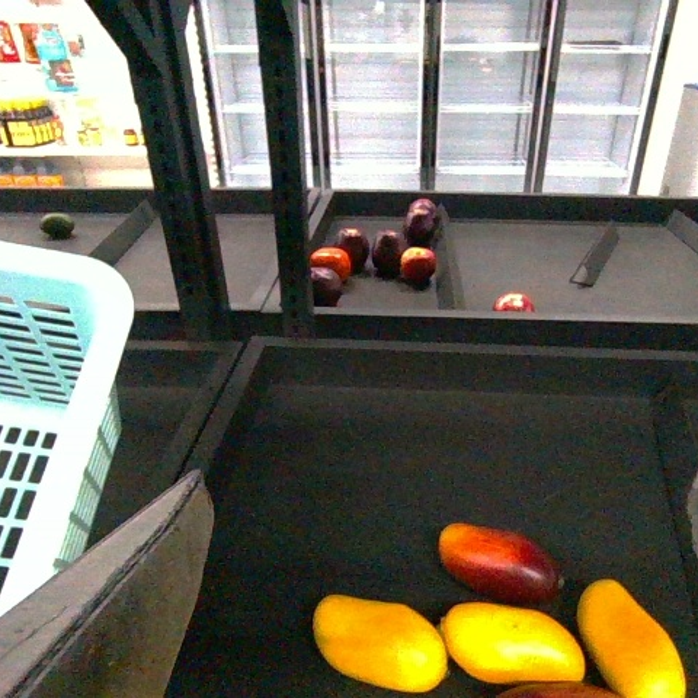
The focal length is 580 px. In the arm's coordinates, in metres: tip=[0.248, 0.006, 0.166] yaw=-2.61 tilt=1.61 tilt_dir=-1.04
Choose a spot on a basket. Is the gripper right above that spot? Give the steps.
Basket: pixel (26, 323)
Where the gripper would land: below the image
Offset right in the image ~ -0.238 m
Offset up in the image ~ 0.250 m
Image right, in the arm's axes = (cos(yaw), sin(yaw)) = (cos(-2.61), sin(-2.61)) = (-0.862, -0.507)
Image up, in the arm's axes = (-sin(yaw), cos(yaw)) = (0.507, -0.862)
Move = offset right * image right + offset up * image up = -0.238 * (-0.862, -0.507) + 0.250 * (0.507, -0.862) = (0.332, -0.095) m
Target = tip + move = (0.248, 0.006) + (0.332, -0.095) = (0.580, -0.089) m
Distance to move = sqrt(0.332**2 + (-0.095)**2) = 0.345 m
Lined up (within 0.02 m)? 0.345 >= 0.02, so no
